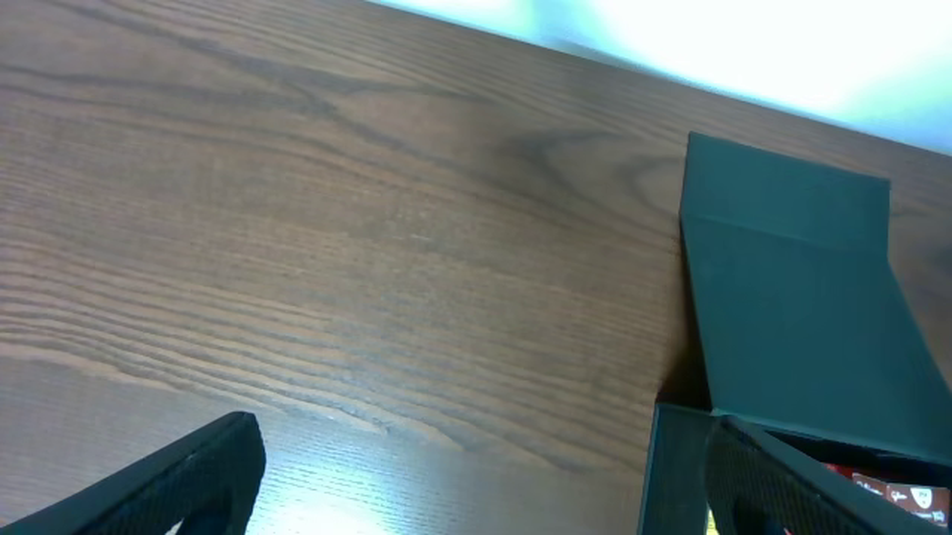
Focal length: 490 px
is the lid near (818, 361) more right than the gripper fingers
yes
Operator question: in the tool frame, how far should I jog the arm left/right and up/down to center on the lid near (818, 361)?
right by 252 millimetres; down by 147 millimetres
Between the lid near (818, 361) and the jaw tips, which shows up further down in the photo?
the jaw tips
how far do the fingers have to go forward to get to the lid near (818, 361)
218 millimetres
